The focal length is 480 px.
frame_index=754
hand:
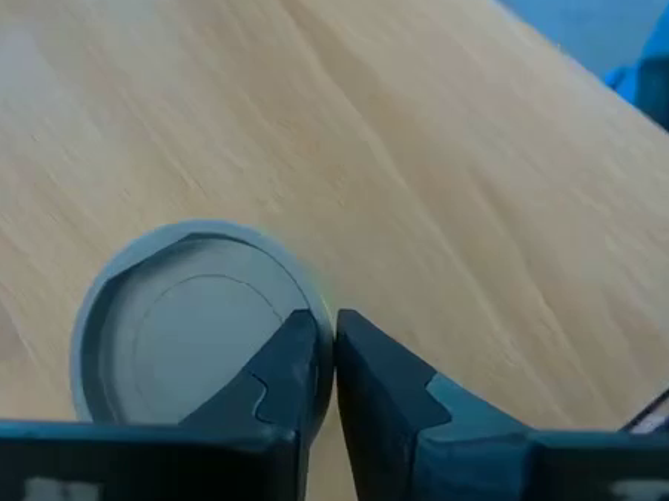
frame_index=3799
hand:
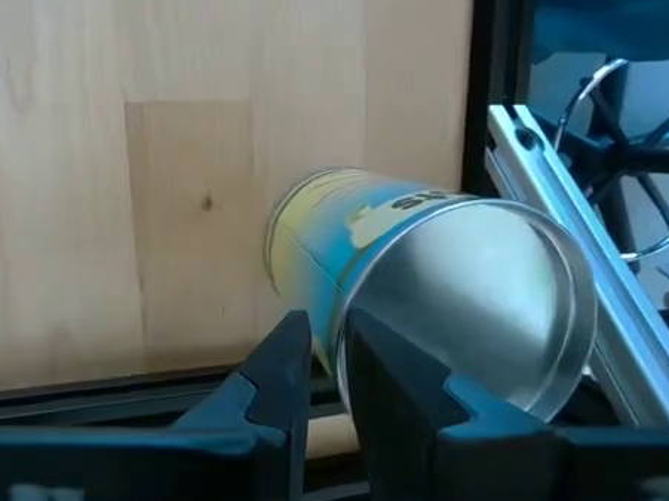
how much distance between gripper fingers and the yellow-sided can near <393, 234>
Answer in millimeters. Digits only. 29
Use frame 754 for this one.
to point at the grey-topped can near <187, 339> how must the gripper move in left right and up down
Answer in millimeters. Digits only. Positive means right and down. -31, +4
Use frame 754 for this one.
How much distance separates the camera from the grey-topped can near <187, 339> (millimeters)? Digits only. 114
